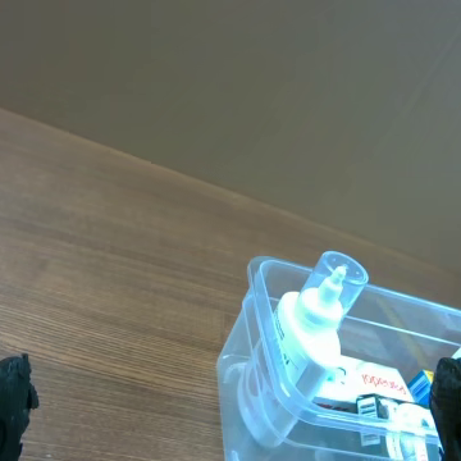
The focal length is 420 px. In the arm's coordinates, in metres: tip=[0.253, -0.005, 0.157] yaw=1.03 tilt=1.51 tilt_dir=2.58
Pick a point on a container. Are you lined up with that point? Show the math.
Container: at (252, 352)
Spot straight below the gripper: below the picture
Error right in the picture ~ 0.057 m
Error up in the picture ~ 0.121 m
Picture right, in the arm's axes = (cos(yaw), sin(yaw)) = (cos(1.03), sin(1.03)) = (0.515, 0.857)
Picture up, in the arm's axes = (-sin(yaw), cos(yaw)) = (-0.857, 0.515)
Move = error right * picture right + error up * picture up = 0.057 * (0.515, 0.857) + 0.121 * (-0.857, 0.515) = (-0.074, 0.111) m
Goal = tip + move = (0.253, -0.005) + (-0.074, 0.111) = (0.179, 0.106) m
Distance to move = sqrt((-0.074)**2 + 0.111**2) = 0.133 m
Lined up (within 0.02 m)? 0.133 >= 0.02, so no
